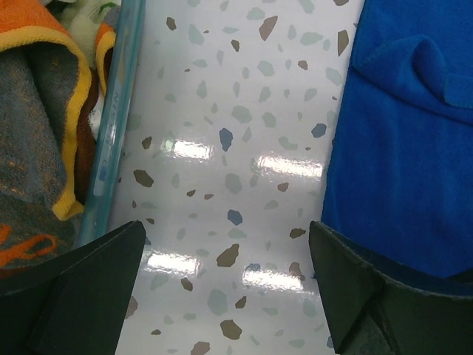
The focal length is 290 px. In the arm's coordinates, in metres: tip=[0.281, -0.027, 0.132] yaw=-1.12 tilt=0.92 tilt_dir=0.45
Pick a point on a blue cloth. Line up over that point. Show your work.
Blue cloth: at (400, 191)
Where the gripper would land: (230, 216)
Error right in the picture ≈ 0.161 m
Error up in the picture ≈ 0.023 m
Picture right, in the arm's axes = (cos(yaw), sin(yaw)) = (cos(-1.12), sin(-1.12)) = (0.436, -0.900)
Picture up, in the arm's axes = (-sin(yaw), cos(yaw)) = (0.900, 0.436)
Move = error right · picture right + error up · picture up = 0.161 · (0.436, -0.900) + 0.023 · (0.900, 0.436) = (0.091, -0.135) m
Goal = tip + move = (0.281, -0.027) + (0.091, -0.135) = (0.372, -0.162) m
Length of the move = √(0.091² + (-0.135)²) = 0.163 m
Lined up already (within 0.02 m)? 0.163 ≥ 0.02, so no
